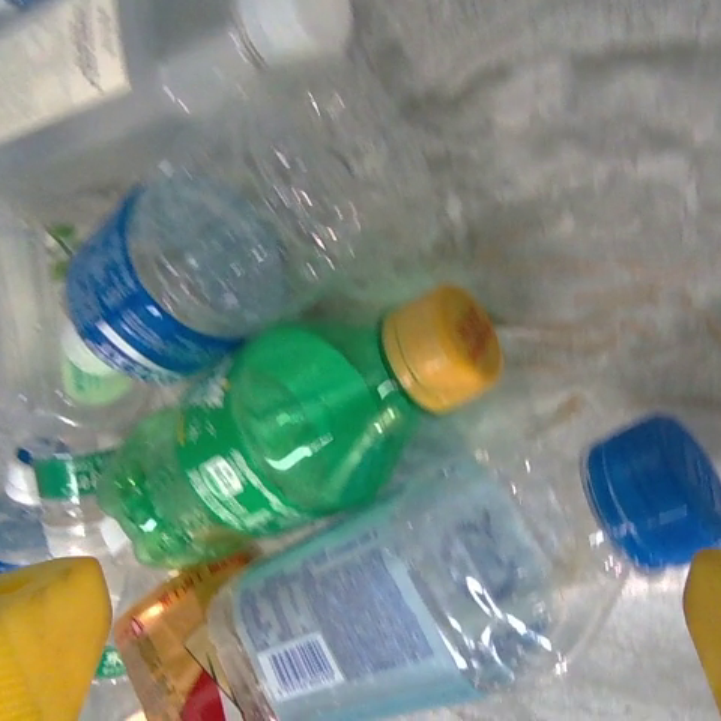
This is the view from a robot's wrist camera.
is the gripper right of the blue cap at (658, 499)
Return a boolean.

false

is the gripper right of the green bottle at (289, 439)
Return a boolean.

true

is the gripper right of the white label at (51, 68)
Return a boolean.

true

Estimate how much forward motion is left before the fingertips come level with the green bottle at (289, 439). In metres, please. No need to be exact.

roughly 0.06 metres

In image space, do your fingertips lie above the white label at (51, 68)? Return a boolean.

false

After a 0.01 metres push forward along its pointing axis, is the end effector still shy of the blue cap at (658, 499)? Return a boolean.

true

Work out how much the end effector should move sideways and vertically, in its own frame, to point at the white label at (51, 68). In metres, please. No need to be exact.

left 0.11 metres, up 0.08 metres

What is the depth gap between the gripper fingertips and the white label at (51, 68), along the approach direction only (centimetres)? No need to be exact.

roughly 14 centimetres

